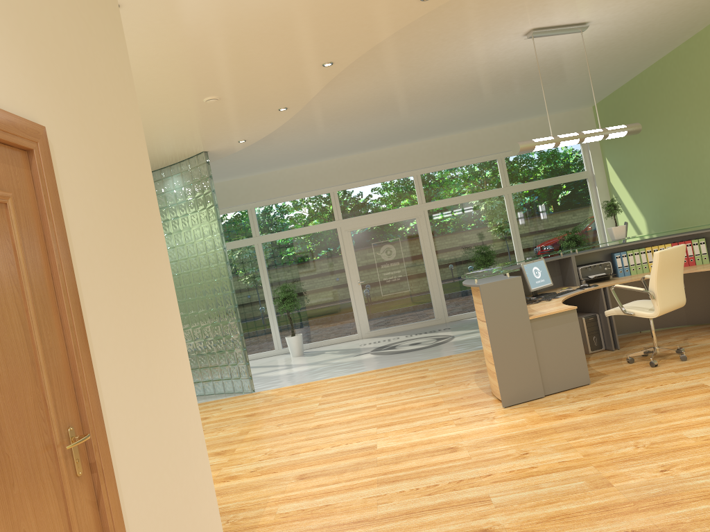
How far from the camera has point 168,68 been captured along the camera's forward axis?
5.10m

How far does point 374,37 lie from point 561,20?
89.2 inches

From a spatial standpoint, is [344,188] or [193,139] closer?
[193,139]

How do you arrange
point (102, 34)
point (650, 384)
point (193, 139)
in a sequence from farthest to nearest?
point (193, 139) > point (650, 384) > point (102, 34)

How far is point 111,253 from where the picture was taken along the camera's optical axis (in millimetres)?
2452

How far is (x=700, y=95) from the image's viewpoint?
802 cm

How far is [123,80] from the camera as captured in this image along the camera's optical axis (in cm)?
297

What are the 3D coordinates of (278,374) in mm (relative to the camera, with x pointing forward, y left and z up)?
(9546, 1189, -1685)

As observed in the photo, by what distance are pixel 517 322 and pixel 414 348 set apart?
429 cm

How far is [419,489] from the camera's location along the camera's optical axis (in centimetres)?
384

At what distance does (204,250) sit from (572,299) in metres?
4.91

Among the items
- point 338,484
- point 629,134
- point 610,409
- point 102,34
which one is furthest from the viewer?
point 629,134

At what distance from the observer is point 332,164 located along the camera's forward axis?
11785 mm

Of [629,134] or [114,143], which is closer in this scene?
[114,143]

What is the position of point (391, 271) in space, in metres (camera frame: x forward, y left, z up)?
(11.90, -0.70, -0.10)

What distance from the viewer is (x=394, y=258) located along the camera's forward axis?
39.0ft

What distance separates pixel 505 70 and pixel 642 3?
1.86 m

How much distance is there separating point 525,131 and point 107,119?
33.3 ft

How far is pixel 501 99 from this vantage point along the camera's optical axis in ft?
31.0

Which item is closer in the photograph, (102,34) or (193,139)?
(102,34)

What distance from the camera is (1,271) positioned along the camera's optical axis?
1.72 metres

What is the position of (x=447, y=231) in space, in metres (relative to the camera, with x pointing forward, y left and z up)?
(11.86, -1.78, 0.68)

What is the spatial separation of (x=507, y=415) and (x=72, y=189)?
391cm
